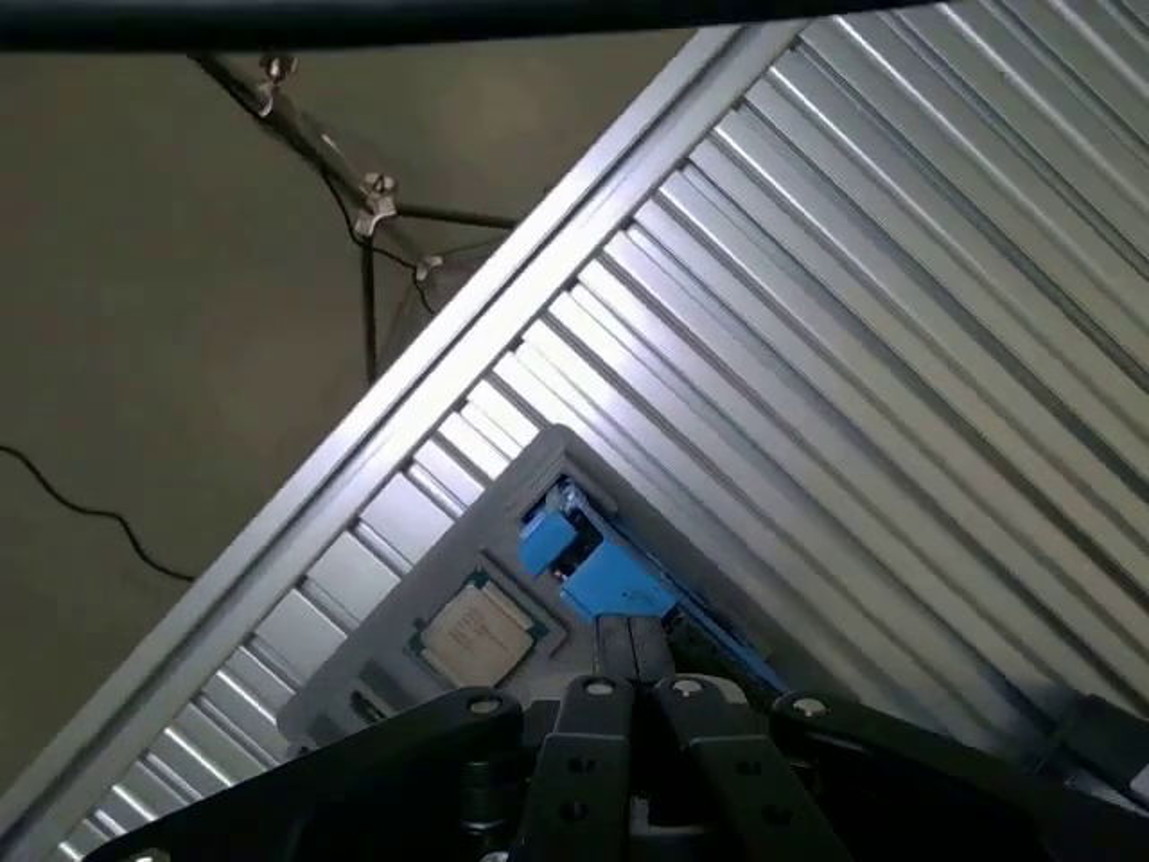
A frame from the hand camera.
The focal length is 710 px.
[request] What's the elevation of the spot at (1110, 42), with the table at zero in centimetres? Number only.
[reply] 0.0
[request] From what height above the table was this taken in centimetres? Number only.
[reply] 34.8
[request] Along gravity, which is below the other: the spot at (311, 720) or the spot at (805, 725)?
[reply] spot at (311, 720)
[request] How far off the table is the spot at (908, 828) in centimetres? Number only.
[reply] 25.9
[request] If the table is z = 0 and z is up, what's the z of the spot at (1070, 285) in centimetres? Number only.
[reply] 0.0
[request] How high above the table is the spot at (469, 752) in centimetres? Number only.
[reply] 25.2
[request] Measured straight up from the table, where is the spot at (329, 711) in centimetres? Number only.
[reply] 1.7
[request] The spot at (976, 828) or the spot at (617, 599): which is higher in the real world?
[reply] spot at (976, 828)
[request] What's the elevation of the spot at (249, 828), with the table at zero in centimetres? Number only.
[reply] 27.4
